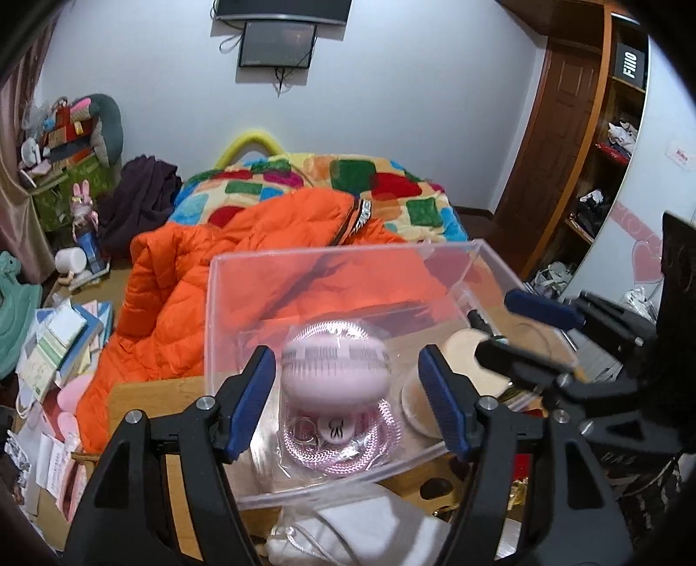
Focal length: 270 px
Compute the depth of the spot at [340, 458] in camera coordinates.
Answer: 13.3 cm
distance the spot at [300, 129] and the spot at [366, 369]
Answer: 163.5 cm
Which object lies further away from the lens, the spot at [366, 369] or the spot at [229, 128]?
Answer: The spot at [229, 128]
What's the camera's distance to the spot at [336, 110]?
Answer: 138.9 cm
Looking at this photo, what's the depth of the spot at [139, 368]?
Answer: 27.4 cm
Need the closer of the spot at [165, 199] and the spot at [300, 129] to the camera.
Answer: The spot at [165, 199]
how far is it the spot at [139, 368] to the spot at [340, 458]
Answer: 32.0 cm
